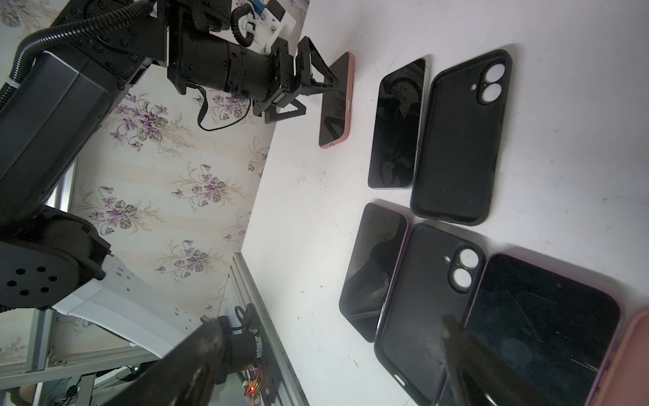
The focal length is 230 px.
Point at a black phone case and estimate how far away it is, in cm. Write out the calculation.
Location: (460, 140)
Endpoints: (447, 220), (473, 59)
Size in the image = sqrt((473 - 447)^2 + (220 - 59)^2) = 163 px
Physical size: about 15.4 cm
Depth = focal length * physical size / size in the image = 230 * 15.4 / 163 = 21.7 cm
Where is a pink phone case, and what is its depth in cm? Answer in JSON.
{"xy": [350, 72], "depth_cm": 38.3}
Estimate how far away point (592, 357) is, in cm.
13.8
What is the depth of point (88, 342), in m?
0.592
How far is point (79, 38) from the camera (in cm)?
20.0
